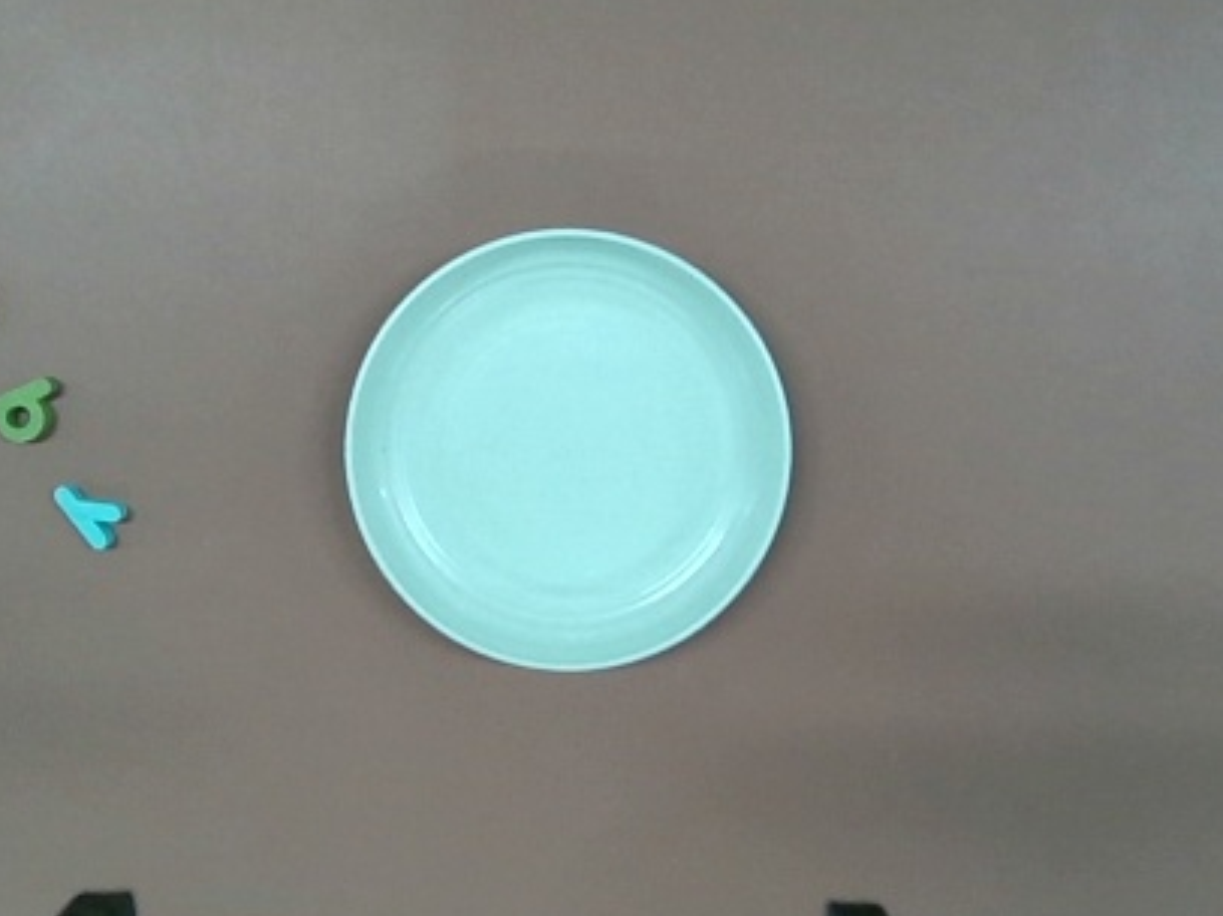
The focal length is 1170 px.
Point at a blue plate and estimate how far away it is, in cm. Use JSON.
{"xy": [570, 444], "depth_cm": 53.8}
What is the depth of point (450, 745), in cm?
56.8
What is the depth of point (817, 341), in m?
0.53
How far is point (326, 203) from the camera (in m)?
0.53
